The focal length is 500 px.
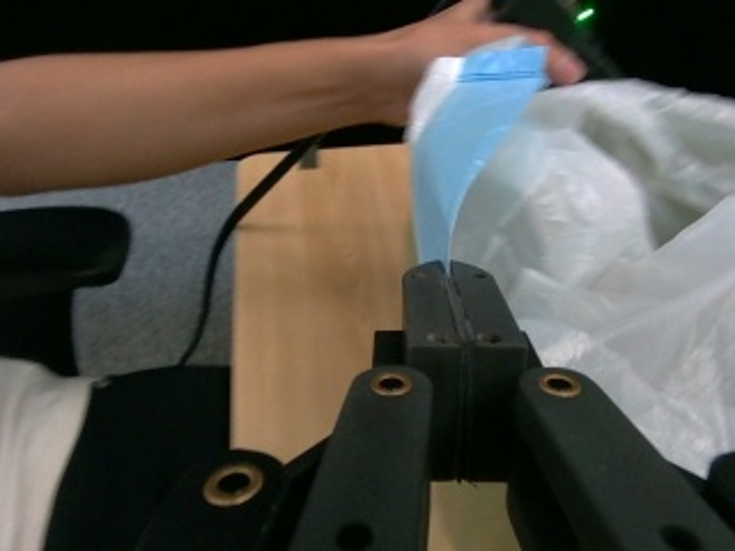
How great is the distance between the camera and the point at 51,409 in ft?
1.256

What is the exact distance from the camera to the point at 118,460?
0.361 meters

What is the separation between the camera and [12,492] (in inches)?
13.04

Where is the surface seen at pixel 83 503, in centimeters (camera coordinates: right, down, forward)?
(-18.3, 14.8, 33.2)

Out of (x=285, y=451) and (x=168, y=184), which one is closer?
(x=285, y=451)

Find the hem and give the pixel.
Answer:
(467,138)

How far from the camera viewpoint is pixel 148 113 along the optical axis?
30.9 centimetres

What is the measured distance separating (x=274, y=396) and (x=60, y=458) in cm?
15.1

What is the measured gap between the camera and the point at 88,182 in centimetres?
33.7

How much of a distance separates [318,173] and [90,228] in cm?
22.2

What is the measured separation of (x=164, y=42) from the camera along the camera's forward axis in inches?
43.25

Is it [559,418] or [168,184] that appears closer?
[559,418]

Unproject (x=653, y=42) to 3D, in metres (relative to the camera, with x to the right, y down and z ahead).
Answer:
(0.754, -0.615, 1.259)

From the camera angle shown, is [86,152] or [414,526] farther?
[86,152]

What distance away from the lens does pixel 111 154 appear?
0.321 metres

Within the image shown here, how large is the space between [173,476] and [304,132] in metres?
0.257

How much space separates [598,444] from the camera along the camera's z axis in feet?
0.185

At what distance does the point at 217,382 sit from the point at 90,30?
3.172 feet
